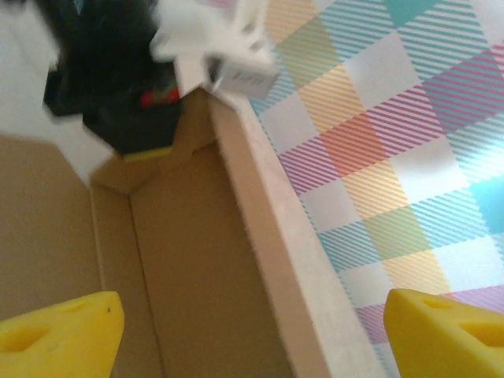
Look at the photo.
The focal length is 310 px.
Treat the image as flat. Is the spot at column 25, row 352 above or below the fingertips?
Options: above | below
below
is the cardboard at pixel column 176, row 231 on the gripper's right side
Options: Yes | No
No
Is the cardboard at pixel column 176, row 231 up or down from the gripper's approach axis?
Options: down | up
down
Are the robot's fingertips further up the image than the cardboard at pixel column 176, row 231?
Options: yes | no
no
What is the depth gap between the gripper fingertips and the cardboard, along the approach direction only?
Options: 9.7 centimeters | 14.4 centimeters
14.4 centimeters
